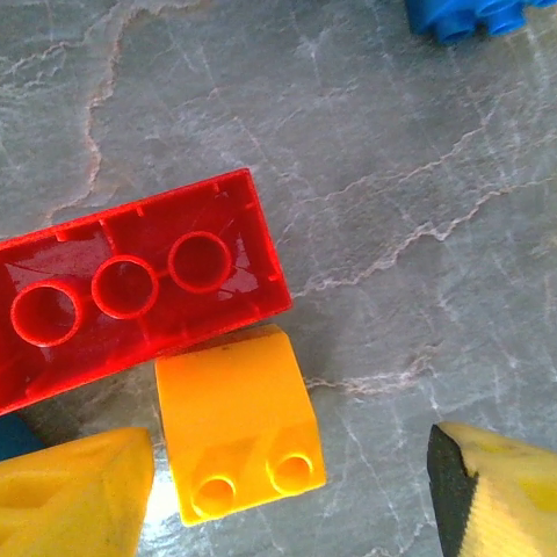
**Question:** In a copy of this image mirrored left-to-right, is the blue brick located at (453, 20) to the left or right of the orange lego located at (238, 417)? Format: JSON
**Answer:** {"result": "left"}

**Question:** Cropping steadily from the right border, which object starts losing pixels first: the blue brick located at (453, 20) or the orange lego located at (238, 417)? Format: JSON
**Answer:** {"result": "the blue brick"}

